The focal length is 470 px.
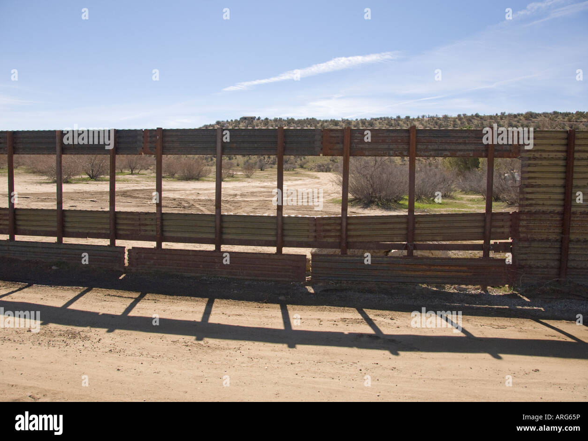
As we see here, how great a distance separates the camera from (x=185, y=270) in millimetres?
9878

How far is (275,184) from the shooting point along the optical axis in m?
34.0

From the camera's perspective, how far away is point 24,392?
5000mm

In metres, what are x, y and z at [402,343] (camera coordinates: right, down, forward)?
(1.54, 1.74, 6.62)

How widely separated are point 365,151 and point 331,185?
81.4 feet

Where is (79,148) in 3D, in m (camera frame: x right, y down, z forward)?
(-4.78, -1.60, 10.50)

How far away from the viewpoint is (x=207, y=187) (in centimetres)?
3139

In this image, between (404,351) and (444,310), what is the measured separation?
2042 mm

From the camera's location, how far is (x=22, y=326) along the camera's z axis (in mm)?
7087

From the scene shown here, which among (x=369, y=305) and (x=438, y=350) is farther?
(x=369, y=305)

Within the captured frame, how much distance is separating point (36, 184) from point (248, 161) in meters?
22.6

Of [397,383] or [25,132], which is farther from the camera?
[25,132]

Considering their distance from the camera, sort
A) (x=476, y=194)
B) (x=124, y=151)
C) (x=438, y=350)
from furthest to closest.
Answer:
(x=476, y=194) → (x=124, y=151) → (x=438, y=350)

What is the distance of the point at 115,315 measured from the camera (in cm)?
768

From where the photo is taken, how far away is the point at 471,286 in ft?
30.9

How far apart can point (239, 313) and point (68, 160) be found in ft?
99.7

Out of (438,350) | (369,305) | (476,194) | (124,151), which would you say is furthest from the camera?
(476,194)

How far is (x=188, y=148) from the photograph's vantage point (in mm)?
9930

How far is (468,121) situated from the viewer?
213 feet

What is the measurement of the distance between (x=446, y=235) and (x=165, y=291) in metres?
5.65

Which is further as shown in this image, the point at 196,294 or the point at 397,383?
the point at 196,294

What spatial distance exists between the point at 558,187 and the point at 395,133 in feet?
11.1

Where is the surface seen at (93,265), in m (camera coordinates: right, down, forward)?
(-4.42, 1.00, 10.38)
